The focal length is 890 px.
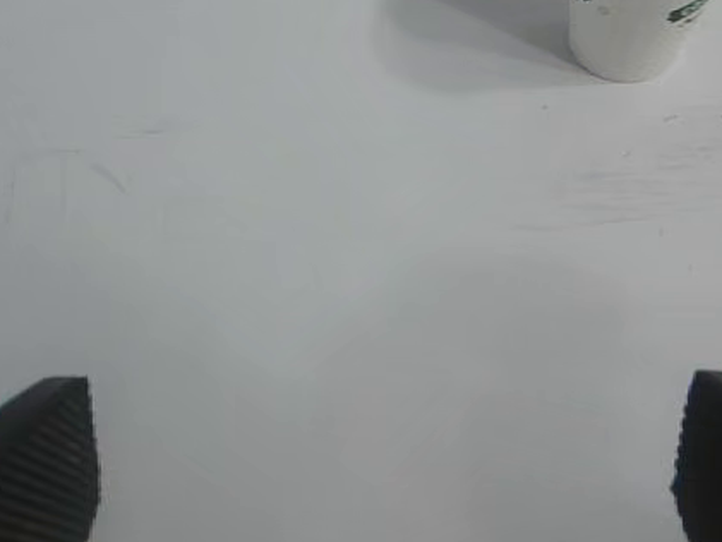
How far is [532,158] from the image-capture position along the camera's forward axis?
425mm

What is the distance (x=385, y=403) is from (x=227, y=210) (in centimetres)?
12.2

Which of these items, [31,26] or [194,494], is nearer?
[194,494]

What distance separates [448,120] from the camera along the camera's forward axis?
1.441ft

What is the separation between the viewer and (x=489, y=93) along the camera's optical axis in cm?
44.5

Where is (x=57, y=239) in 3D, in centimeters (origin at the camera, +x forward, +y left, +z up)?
(42.2, 14.2, 1.5)

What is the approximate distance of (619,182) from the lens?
41.6 cm

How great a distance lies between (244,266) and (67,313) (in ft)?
0.263

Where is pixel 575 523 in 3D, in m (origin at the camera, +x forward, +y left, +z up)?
(0.347, -0.083, -0.098)

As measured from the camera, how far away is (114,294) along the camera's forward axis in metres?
0.406

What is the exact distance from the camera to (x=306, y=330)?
1.287ft

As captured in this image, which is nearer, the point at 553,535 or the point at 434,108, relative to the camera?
the point at 553,535

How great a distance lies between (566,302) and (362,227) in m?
0.100

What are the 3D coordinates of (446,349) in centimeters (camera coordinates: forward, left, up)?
(38.4, -3.7, -3.4)

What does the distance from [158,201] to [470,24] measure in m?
0.188

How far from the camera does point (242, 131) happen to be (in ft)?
1.454

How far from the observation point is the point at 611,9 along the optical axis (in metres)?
0.392

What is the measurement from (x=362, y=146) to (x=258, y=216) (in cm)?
6.3

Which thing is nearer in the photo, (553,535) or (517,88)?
(553,535)

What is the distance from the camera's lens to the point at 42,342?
39.8 cm

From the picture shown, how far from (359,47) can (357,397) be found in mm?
193
